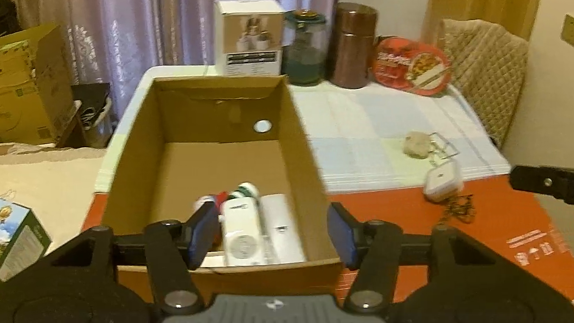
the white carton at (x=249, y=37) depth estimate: 25.2 in
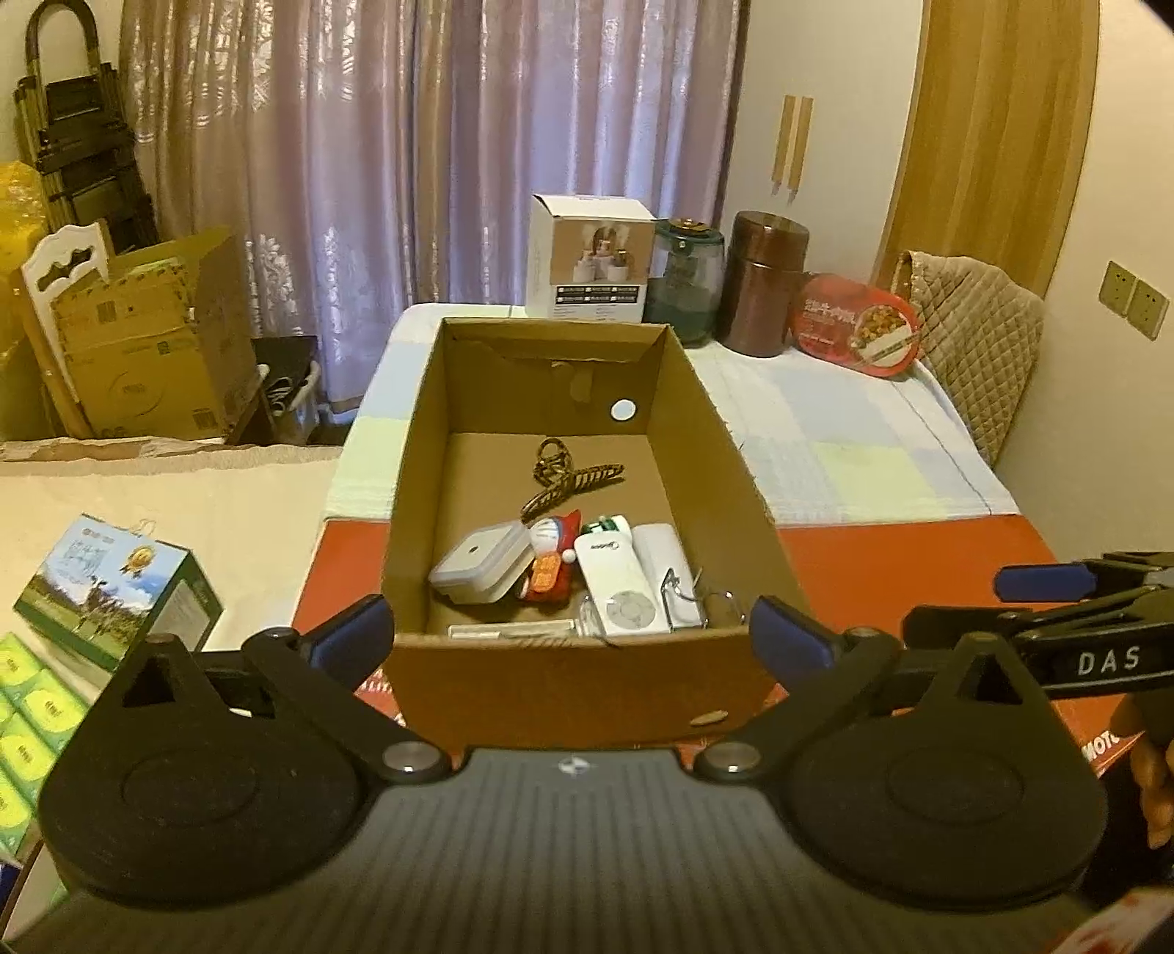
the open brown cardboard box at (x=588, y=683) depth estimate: 9.8 in
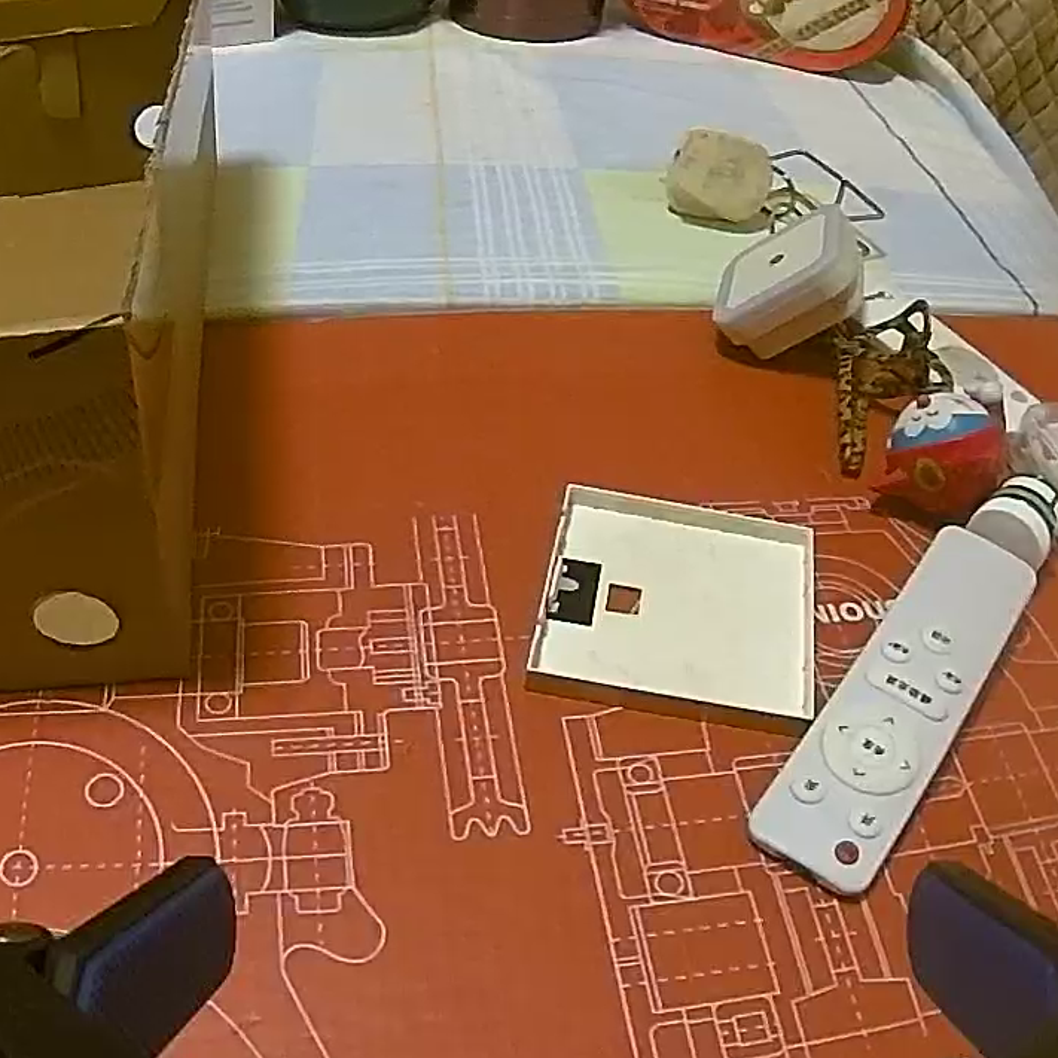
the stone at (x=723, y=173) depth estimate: 20.7 in
